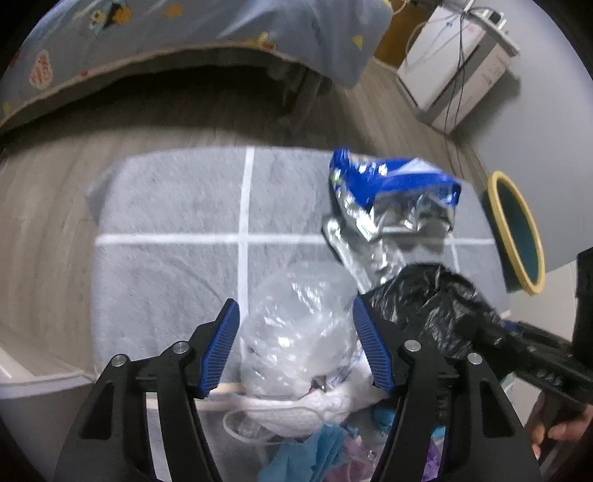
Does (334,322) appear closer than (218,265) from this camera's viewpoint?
Yes

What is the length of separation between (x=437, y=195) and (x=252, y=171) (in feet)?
0.600

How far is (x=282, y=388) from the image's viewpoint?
0.123 metres

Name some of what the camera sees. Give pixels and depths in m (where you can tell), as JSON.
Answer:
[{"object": "crumpled clear plastic bag", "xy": [303, 315]}, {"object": "grey rug", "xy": [167, 259], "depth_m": 0.160}]

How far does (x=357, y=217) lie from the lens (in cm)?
17.2

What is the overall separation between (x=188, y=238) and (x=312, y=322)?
0.117 m

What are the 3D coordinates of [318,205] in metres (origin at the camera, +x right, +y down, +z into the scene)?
(0.020, -0.036, 0.212)

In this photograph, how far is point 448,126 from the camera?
0.793 metres

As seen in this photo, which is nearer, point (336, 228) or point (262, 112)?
point (336, 228)

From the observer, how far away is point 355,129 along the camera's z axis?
0.631 meters

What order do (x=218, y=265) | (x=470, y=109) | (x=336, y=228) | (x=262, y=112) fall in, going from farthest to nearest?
(x=470, y=109) > (x=262, y=112) > (x=336, y=228) > (x=218, y=265)

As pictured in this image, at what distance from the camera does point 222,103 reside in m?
0.543

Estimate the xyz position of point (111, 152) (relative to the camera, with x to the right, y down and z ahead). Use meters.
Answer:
(-0.483, -0.240, 0.409)

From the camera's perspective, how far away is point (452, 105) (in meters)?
0.675

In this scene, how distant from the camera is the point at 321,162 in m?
0.231

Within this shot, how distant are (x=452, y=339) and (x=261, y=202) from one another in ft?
0.660

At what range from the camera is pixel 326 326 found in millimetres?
128

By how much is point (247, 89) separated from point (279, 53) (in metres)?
0.301
